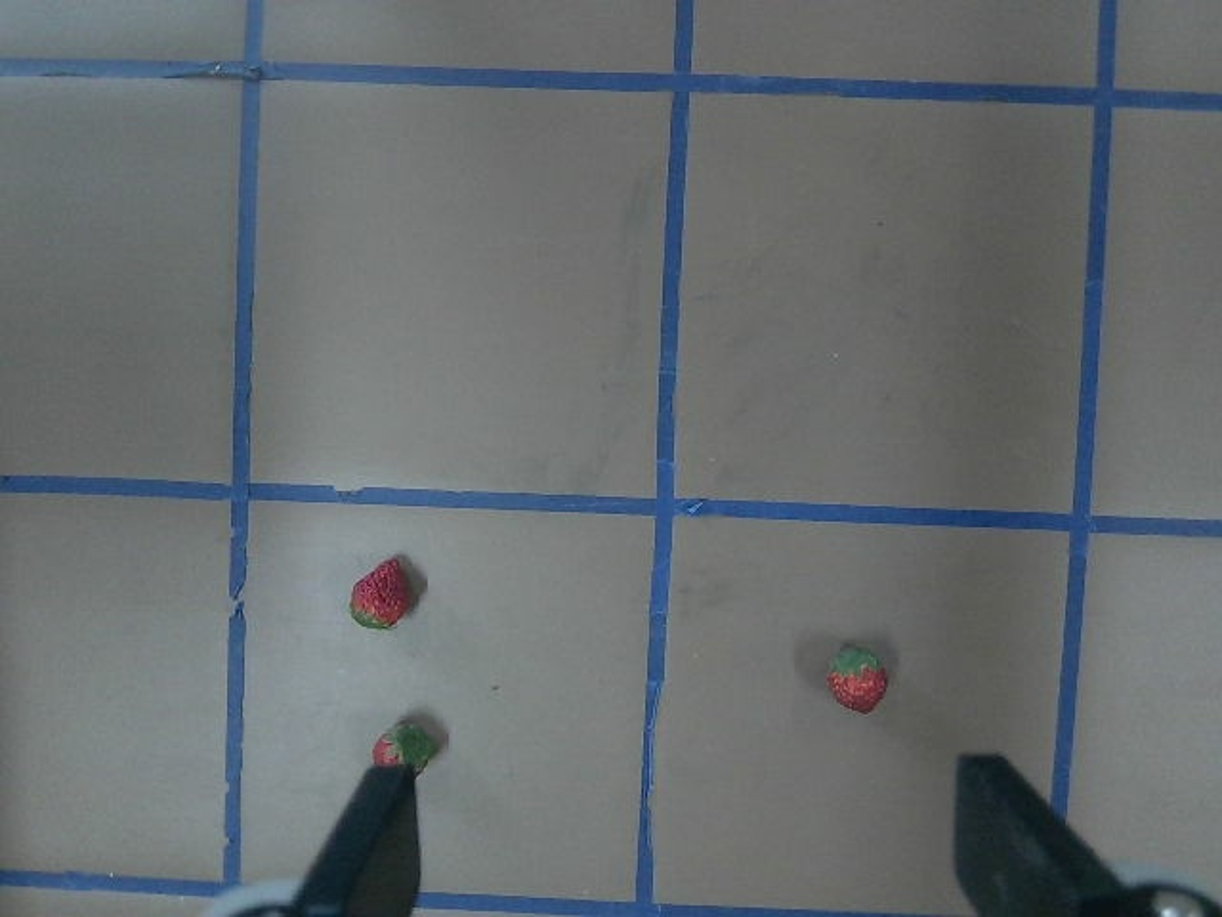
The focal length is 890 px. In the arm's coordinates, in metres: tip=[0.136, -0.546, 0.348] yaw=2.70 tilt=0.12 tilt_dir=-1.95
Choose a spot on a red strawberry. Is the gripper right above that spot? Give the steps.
Red strawberry: pixel (860, 677)
Spot straight below the gripper: (647, 570)
Gap right in the picture ≈ 0.112 m
Gap up in the picture ≈ -0.057 m
Picture right, in the arm's axes = (cos(yaw), sin(yaw)) = (cos(2.70), sin(2.70)) = (-0.904, 0.427)
Picture up, in the arm's axes = (-sin(yaw), cos(yaw)) = (-0.427, -0.904)
Move = gap right × picture right + gap up × picture up = 0.112 × (-0.904, 0.427) + (-0.057) × (-0.427, -0.904) = (-0.077, 0.099) m
Target = tip + move = (0.136, -0.546) + (-0.077, 0.099) = (0.059, -0.447) m
Distance to move = √((-0.077)² + 0.099²) = 0.125 m
Lined up (within 0.02 m)? 0.125 ≥ 0.02, so no
